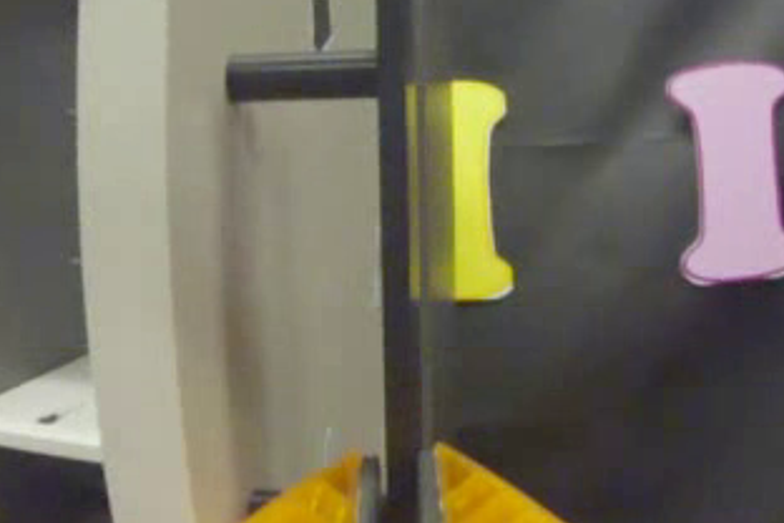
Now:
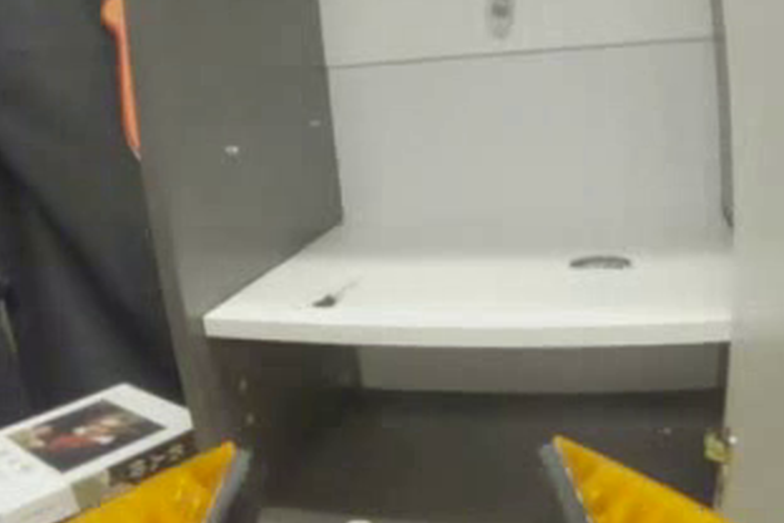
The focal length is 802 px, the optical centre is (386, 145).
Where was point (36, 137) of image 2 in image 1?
out of view
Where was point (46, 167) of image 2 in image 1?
out of view
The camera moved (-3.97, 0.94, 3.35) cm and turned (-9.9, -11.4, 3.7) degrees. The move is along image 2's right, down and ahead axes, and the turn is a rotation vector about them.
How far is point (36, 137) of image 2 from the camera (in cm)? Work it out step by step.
Same point in image 1: out of view, so can't triangulate
Depth ~ 102.7 cm
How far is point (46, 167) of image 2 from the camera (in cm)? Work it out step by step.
Same point in image 1: out of view, so can't triangulate
Depth ~ 103.2 cm
